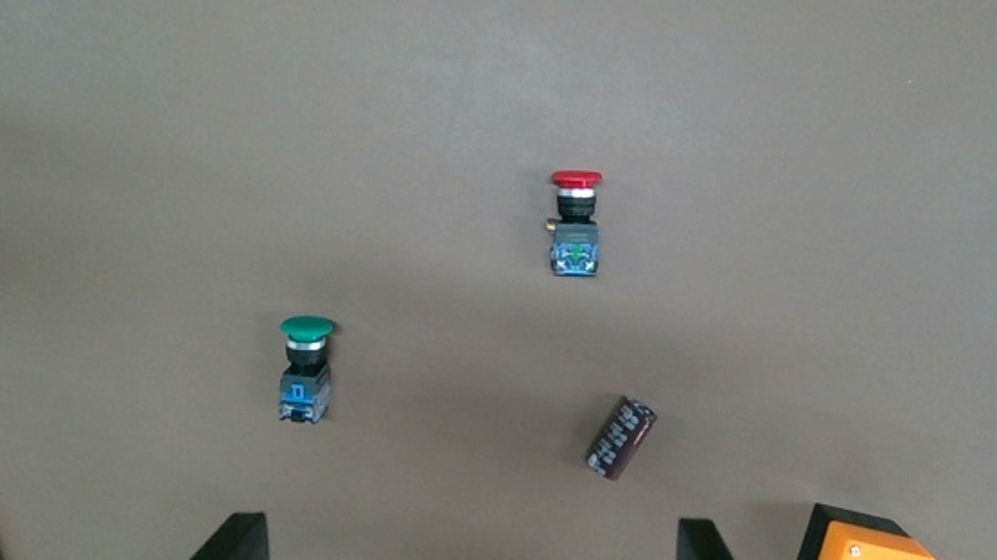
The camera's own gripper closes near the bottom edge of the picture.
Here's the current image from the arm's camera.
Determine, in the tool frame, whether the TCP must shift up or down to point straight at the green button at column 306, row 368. down
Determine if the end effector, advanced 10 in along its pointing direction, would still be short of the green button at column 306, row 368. yes
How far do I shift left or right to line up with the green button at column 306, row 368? left by 6.1 in
